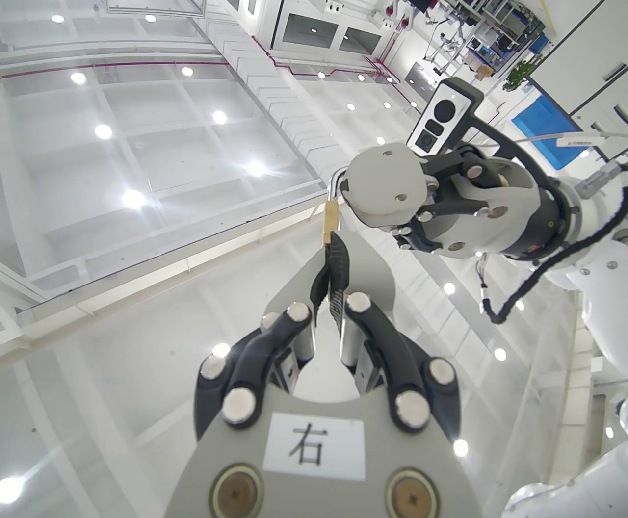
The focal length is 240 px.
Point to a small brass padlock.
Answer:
(331,220)

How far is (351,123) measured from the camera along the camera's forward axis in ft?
15.577

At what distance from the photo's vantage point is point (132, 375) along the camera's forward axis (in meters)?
1.857

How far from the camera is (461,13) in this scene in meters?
3.884

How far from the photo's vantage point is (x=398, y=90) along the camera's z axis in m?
6.183

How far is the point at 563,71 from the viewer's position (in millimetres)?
1076

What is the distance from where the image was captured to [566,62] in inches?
41.34

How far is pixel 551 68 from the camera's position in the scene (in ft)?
3.643
